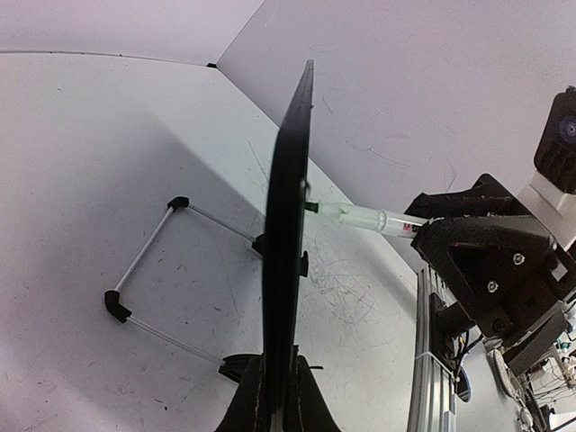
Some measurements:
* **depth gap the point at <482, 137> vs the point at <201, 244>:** 249 millimeters.
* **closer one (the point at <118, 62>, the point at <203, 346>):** The point at <203, 346>.
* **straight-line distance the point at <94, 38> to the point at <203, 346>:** 507 millimeters.
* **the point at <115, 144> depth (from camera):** 308 millimeters.
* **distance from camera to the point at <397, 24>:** 563 millimeters.
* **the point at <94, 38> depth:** 400 millimeters.
